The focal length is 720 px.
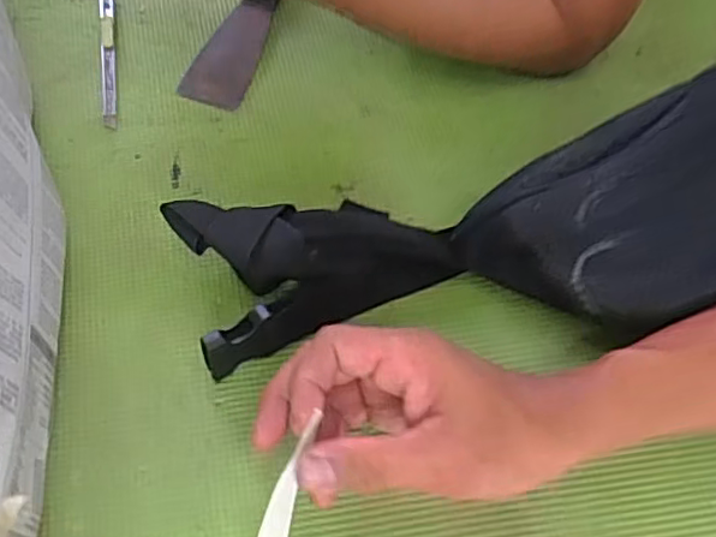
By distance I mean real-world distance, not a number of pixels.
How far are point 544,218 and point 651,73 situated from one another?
0.764ft

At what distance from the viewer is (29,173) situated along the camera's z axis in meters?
0.378

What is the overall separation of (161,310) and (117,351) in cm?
3.6

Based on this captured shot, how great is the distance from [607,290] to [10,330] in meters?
0.311

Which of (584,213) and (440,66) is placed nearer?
(584,213)

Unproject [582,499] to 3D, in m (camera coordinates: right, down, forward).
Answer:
(0.115, 0.120, 0.406)

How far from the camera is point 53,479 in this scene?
0.368 metres

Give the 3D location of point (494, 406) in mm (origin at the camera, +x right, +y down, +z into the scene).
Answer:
(62, 63, 353)

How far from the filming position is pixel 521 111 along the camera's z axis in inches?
20.99

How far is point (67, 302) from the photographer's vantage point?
1.373ft

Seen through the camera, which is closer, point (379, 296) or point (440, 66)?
point (379, 296)

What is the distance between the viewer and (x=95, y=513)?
365 mm

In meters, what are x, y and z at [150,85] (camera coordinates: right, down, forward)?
(-0.152, -0.134, 0.507)

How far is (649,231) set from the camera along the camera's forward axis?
0.413 meters

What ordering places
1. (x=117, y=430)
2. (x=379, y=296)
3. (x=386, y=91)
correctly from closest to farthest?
(x=117, y=430) < (x=379, y=296) < (x=386, y=91)

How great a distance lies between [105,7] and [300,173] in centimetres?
21.8

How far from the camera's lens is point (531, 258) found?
1.388 feet

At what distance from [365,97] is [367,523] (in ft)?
0.921

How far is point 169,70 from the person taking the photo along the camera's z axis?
1.704 feet

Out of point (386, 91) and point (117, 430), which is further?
point (386, 91)

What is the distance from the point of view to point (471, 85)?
542 mm

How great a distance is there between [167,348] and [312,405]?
0.114 m

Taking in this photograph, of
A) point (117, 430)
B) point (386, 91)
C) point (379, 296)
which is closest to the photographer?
point (117, 430)
